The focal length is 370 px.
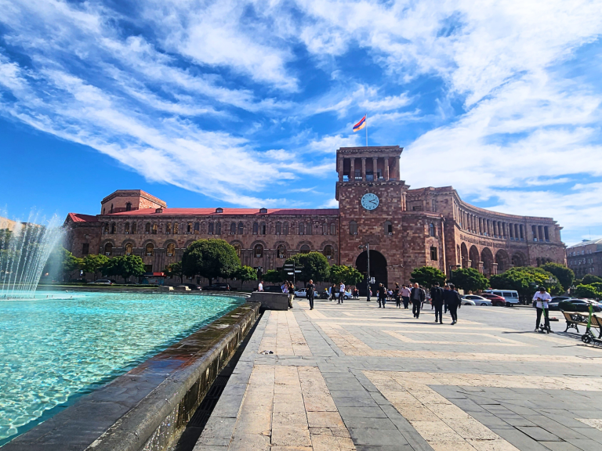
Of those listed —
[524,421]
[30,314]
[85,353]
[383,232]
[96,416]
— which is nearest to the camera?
[96,416]

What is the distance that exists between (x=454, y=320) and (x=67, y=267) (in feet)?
145

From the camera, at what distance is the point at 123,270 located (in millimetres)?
43421

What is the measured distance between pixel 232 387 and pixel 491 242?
6454 cm

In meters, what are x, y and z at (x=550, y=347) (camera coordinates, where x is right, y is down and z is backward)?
(5.63, 2.76, -8.54)

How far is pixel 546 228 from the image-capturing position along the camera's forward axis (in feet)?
215

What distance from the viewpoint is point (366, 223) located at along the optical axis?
45.7m

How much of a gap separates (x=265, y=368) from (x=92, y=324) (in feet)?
26.5

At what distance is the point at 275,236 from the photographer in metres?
49.7

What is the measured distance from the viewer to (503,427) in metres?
3.30

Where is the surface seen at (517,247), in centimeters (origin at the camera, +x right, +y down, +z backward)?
(3620, 377, -6311)

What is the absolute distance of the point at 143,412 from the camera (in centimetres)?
263

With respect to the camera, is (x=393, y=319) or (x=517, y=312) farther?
(x=517, y=312)

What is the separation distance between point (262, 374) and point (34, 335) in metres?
7.03

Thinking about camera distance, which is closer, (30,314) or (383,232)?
(30,314)

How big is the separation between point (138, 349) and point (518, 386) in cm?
659

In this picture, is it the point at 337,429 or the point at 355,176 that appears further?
the point at 355,176

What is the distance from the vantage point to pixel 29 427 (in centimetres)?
380

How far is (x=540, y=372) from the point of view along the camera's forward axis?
5759mm

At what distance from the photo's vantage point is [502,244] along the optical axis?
62087 millimetres

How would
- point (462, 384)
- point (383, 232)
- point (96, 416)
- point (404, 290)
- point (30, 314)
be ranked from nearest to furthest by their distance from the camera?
point (96, 416) → point (462, 384) → point (30, 314) → point (404, 290) → point (383, 232)

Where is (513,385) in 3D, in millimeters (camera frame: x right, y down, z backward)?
(2731, 2063, -4848)

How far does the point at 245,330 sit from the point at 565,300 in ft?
99.4
